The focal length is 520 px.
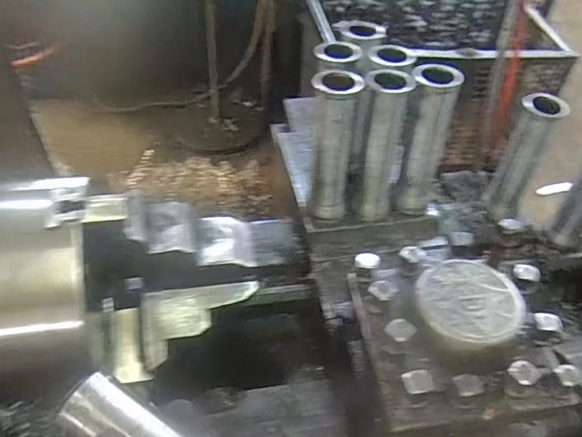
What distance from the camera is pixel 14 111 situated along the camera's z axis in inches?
32.87

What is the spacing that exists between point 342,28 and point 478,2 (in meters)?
1.638

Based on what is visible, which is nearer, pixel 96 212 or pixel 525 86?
pixel 96 212

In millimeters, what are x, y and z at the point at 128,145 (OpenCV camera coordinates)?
(-733, -330, 2379)

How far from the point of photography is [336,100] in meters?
0.572

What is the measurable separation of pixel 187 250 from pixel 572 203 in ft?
1.835

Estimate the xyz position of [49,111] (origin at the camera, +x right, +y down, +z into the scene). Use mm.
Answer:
(-1043, -459, 2293)

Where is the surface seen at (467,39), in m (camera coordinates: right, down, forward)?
(0.721, -0.724, 2.107)

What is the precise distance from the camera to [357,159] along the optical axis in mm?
632

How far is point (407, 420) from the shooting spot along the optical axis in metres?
0.380

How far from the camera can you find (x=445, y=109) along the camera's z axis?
60.5 centimetres

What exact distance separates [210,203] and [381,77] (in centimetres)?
90.0

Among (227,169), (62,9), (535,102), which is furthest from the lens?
(62,9)

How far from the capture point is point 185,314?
19.44 inches

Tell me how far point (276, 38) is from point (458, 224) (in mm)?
1661

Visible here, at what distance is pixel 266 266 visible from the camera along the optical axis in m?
0.710

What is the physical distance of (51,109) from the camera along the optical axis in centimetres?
229.7

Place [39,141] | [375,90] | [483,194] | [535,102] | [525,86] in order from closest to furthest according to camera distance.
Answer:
[375,90] → [535,102] → [483,194] → [39,141] → [525,86]

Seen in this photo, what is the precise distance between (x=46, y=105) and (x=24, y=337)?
212.0 cm

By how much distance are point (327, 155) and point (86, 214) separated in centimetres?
29.3

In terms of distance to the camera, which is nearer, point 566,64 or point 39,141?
point 39,141

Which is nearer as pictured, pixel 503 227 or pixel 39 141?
pixel 503 227

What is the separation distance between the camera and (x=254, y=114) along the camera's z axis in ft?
7.315
